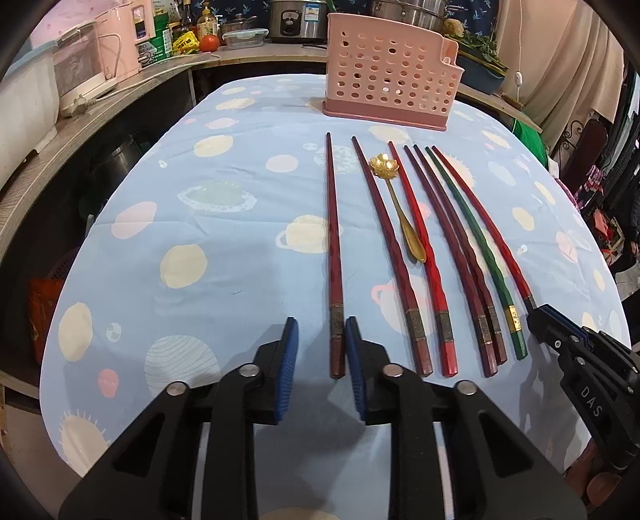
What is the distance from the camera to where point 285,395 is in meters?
0.077

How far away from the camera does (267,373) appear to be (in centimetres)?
7.9

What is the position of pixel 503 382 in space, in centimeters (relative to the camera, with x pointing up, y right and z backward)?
(-7.8, 11.6, -10.9)

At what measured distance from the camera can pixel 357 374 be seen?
0.084 meters

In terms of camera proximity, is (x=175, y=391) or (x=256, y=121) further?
(x=256, y=121)

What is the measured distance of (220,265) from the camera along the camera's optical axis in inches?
5.77

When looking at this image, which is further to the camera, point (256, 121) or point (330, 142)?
point (256, 121)

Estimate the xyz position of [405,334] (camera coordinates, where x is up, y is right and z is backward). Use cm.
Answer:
(-4.3, 4.8, -12.9)

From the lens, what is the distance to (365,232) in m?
0.169

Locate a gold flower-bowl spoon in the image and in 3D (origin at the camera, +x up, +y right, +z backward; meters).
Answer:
(385, 167), at (0.083, 0.058, -0.206)

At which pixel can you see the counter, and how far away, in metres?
[224,132], 0.248 metres

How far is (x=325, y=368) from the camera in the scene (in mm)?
117

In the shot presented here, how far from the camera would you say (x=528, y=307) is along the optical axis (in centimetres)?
13.7

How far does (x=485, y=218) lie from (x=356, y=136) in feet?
0.537

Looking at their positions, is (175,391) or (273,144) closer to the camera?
(175,391)

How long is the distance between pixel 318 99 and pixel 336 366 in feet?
1.203

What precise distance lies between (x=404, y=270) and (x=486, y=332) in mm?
69

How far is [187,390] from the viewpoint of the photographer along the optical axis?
63 mm
